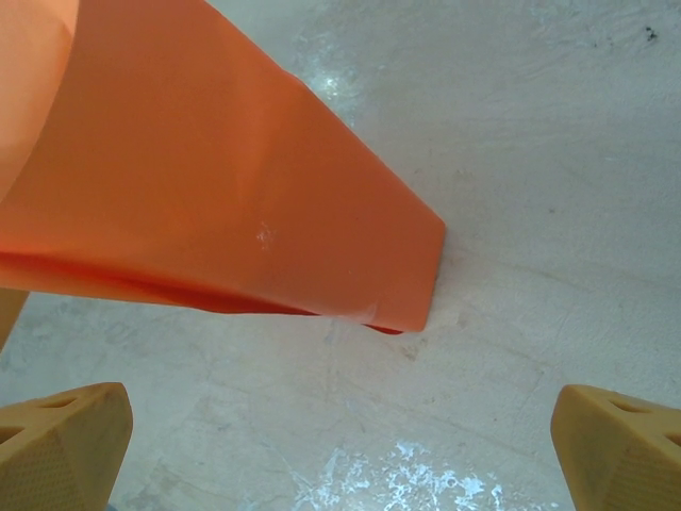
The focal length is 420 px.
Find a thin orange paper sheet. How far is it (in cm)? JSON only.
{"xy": [185, 176], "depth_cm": 10.1}
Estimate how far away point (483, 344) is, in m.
0.229
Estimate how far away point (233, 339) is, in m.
0.325
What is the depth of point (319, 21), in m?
0.361
